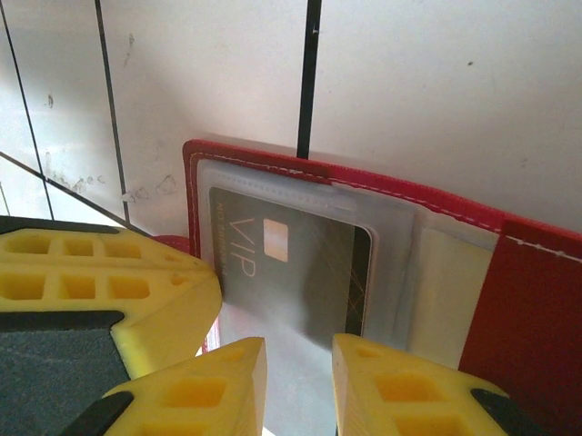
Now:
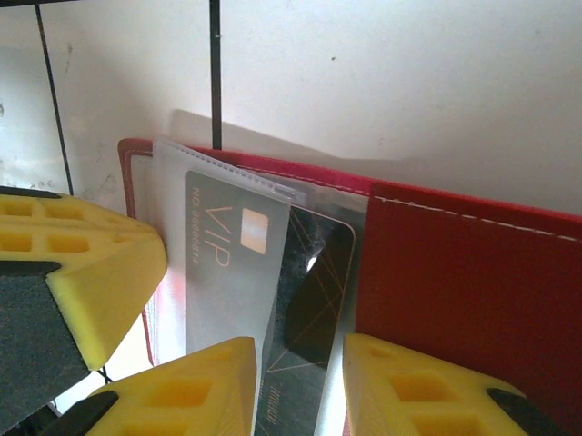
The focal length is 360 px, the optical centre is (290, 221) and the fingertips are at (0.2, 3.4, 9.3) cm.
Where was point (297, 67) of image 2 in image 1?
[420, 72]
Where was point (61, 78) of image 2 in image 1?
[119, 70]
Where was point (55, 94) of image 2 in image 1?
[110, 86]
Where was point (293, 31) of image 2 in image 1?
[418, 28]
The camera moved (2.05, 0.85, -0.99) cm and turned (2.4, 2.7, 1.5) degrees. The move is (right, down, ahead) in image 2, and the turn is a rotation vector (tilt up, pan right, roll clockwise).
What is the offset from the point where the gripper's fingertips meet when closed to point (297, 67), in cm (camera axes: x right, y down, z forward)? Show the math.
In image 1: (420, 72)
Lens distortion: small
Without the rotation = (420, 72) rotated by (-2.4, -2.7, -1.5) degrees = (396, 88)
Parallax in x = 396 - 297 = 99 px
Pixels from centre = 396 - 290 = 106 px
Depth = (focal length × move right - pixels from centre × move ahead) / parallax = (360 × 2.05 - 106 × (-0.99)) / 99 = (738 - (-104.94)) / 99 = 842.94 / 99 = 8.5 cm
Right of the camera = (x - centre x) × depth / focal length = (297 - 290) × 8.5 / 360 = 0.2 cm
Down from the camera = (y - centre y) × depth / focal length = (67 - 221) × 8.5 / 360 = -3.6 cm
Offset = (right, down, depth) - fingertips = (0.2, -3.6, 8.5) - (0.2, 3.4, 9.3) = (0.0, -7.0, -0.8) cm
Between the fingers? no
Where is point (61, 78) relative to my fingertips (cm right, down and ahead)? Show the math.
In image 1: (119, 70)
Lens distortion: small
Without the rotation = (119, 70) rotated by (-2.4, -2.7, -1.5) degrees = (97, 89)
Parallax in x = 97 - 61 = 36 px
Pixels from centre = 97 - 290 = -193 px
Depth = (focal length × move right - pixels from centre × move ahead) / parallax = (360 × 2.05 - (-193) × (-0.99)) / 36 = (738 - 191.07) / 36 = 546.93 / 36 = 15.2 cm
Right of the camera = (x - centre x) × depth / focal length = (61 - 290) × 15.2 / 360 = -9.7 cm
Down from the camera = (y - centre y) × depth / focal length = (78 - 221) × 15.2 / 360 = -6.0 cm
Offset = (right, down, depth) - fingertips = (-9.7, -6.0, 15.2) - (0.2, 3.4, 9.3) = (-9.9, -9.4, 5.9) cm
Between the fingers? no
